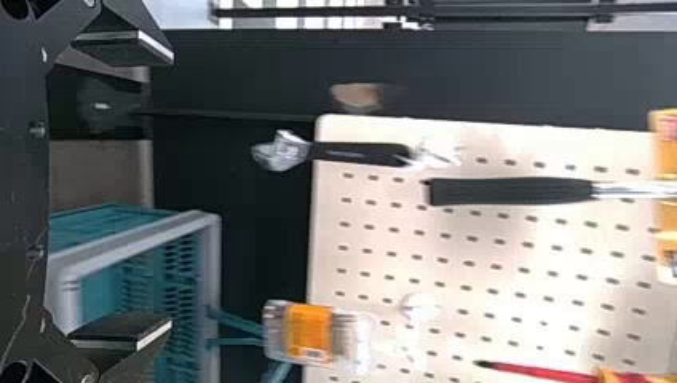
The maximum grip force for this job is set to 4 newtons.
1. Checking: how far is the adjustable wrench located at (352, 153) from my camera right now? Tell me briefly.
340 mm, roughly.
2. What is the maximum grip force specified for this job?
The maximum grip force is 4 newtons.
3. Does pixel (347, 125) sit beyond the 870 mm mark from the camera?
no
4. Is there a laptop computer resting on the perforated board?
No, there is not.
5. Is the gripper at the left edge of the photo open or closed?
It is open.
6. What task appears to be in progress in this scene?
Handling or sorting hand tools.
